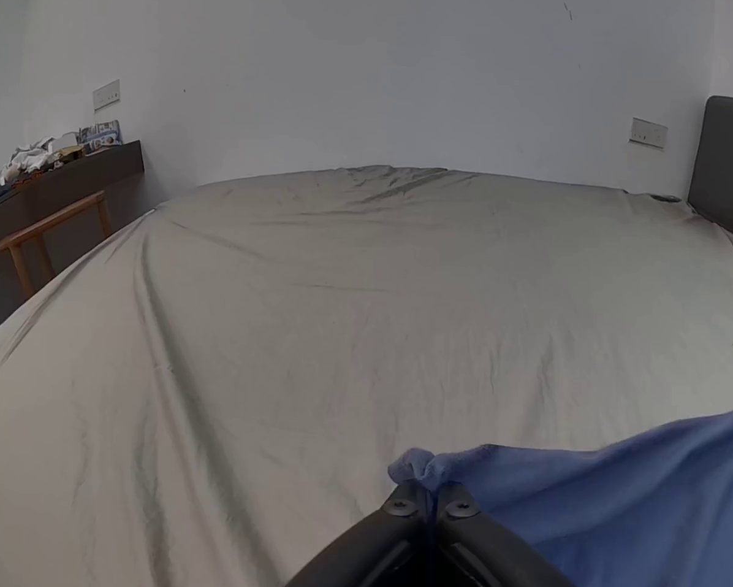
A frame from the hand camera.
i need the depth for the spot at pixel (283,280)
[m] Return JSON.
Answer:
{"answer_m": 0.466}
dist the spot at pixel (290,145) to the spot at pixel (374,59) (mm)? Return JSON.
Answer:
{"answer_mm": 411}
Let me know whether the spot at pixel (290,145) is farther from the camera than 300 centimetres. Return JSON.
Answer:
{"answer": false}
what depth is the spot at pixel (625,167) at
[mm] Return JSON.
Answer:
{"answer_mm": 1024}
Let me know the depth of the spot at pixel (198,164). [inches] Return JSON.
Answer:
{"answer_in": 48.9}
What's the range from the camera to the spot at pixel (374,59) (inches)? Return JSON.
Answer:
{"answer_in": 39.6}
